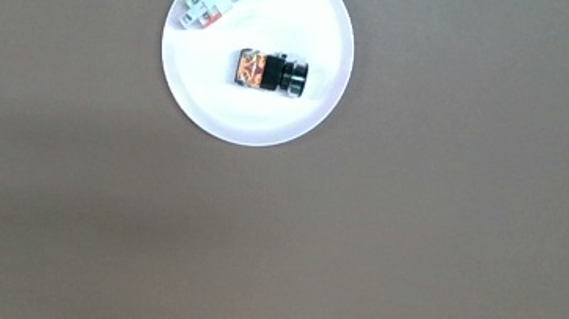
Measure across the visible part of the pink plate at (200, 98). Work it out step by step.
Physical span ≈ 18.6 cm
Edges: (161, 48), (354, 48)
Span in the image = 354 - 161 = 193 px
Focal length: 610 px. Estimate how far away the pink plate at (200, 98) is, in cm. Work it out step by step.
Depth = focal length * physical span / span in the image = 610 * 18.6 / 193 = 58.8 cm
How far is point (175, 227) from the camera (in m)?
0.633
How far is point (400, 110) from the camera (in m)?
0.608
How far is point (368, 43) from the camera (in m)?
0.596
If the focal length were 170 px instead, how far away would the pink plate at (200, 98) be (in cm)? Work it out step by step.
Depth = focal length * physical span / span in the image = 170 * 18.6 / 193 = 16.4 cm
